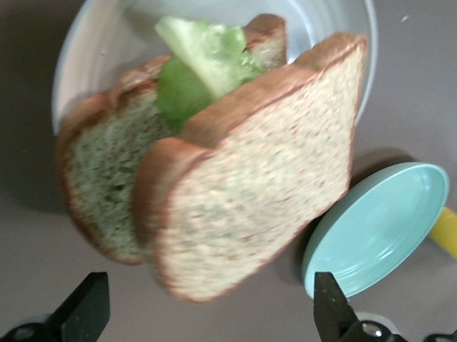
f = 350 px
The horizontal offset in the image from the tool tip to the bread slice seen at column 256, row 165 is 1.9 cm to the right.
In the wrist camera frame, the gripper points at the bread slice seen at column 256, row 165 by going up.
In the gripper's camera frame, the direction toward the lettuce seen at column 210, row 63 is up.
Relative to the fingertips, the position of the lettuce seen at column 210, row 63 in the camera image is higher.
